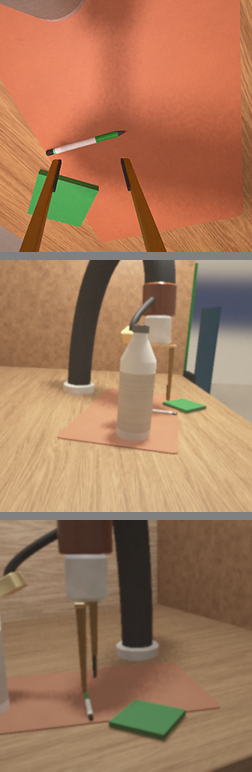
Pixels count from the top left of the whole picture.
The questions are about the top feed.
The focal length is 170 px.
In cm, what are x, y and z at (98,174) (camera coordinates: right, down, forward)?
(-3.7, 6.2, 21.5)

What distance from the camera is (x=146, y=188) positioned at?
0.774 ft

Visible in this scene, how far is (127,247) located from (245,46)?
321 millimetres

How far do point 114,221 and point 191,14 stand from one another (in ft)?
0.877

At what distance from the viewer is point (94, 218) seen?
0.251 meters

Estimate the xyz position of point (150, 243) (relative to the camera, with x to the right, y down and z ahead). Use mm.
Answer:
(12, 65, 99)

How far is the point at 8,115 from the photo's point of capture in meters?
0.165

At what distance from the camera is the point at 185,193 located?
248mm

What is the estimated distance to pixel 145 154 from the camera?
0.211 meters

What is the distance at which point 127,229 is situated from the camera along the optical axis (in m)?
0.271

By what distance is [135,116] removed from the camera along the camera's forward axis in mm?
187

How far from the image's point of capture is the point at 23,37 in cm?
13.5

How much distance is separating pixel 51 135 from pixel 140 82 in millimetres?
110
